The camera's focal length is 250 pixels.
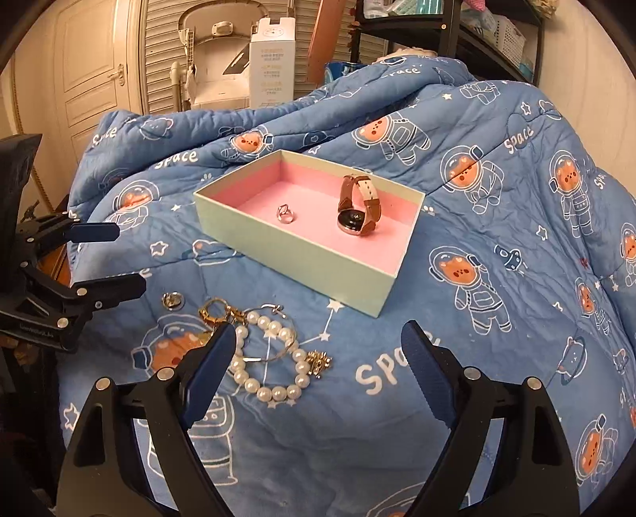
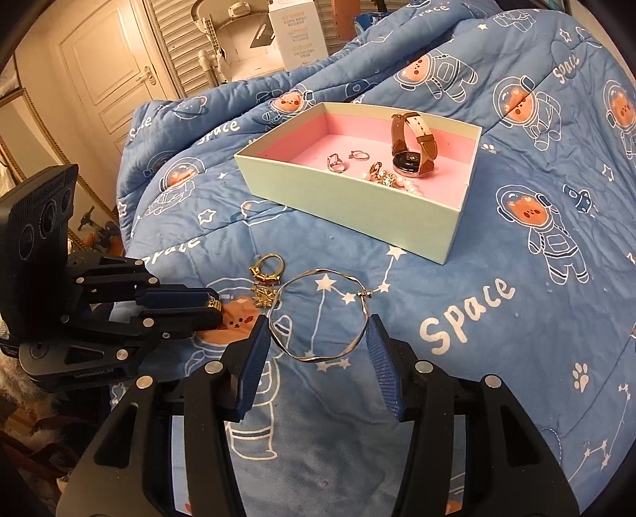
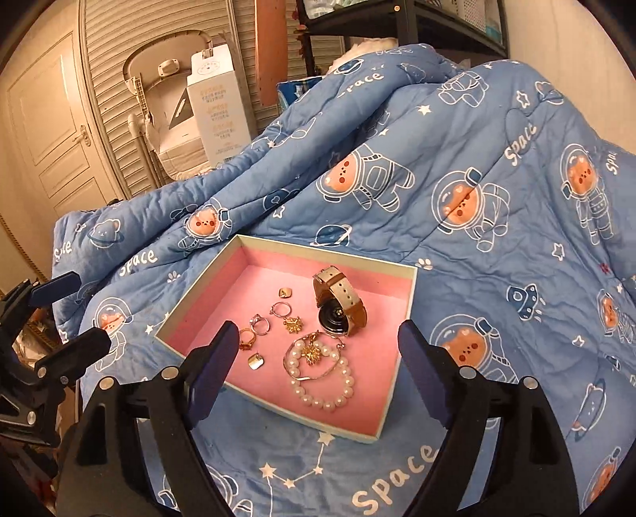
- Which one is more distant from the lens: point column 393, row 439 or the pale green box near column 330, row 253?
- the pale green box near column 330, row 253
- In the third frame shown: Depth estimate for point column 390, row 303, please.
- 23.8 centimeters
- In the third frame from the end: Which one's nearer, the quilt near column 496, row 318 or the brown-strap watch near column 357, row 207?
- the quilt
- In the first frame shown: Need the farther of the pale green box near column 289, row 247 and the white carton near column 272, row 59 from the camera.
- the white carton
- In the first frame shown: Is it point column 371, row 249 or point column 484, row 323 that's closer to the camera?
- point column 484, row 323
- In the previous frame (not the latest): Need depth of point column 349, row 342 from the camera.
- 13.3 centimeters
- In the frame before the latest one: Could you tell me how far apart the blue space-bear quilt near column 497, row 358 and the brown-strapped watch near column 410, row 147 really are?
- 23.2 centimeters
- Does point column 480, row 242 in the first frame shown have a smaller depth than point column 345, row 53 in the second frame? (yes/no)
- yes
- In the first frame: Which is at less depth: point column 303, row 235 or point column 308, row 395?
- point column 308, row 395
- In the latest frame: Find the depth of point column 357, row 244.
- 30.1 centimeters
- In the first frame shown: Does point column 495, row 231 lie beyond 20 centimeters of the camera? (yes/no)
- yes
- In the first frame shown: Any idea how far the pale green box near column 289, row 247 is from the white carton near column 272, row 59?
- 55.6 centimeters
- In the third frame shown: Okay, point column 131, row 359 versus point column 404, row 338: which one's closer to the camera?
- point column 404, row 338
